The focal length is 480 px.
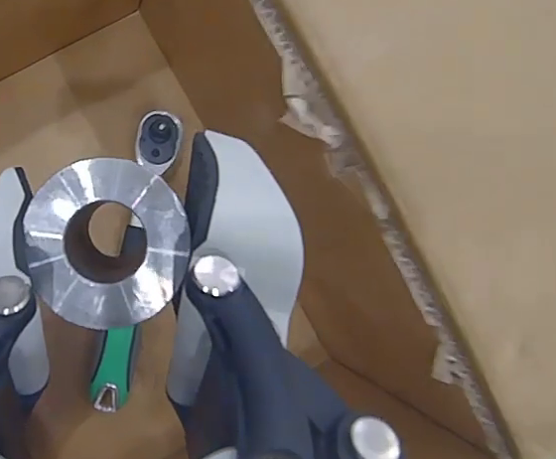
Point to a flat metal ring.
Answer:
(107, 241)

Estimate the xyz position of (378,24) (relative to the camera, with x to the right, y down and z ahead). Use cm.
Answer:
(4.0, -7.9, 19.6)

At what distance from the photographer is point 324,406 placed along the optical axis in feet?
0.28

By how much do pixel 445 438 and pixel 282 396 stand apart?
235mm

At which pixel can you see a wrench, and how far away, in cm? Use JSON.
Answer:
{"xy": [115, 361], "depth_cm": 31.3}

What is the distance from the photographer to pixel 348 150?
0.694 feet

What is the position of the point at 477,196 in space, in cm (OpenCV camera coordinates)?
(7.7, -1.4, 22.0)

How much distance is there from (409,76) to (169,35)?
159 mm

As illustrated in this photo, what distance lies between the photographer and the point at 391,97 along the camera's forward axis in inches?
8.07

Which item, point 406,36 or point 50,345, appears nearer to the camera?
point 406,36

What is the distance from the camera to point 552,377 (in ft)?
0.79

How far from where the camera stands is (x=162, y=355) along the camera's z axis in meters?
0.34

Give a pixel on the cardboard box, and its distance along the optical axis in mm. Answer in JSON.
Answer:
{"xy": [21, 64], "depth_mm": 277}

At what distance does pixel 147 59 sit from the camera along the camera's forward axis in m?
0.32

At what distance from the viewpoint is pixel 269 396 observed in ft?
0.25

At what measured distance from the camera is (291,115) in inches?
8.58

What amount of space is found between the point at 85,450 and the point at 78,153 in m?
0.20

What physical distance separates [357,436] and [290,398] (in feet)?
0.03

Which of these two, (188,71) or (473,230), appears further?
(188,71)

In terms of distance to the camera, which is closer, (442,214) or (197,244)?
(197,244)
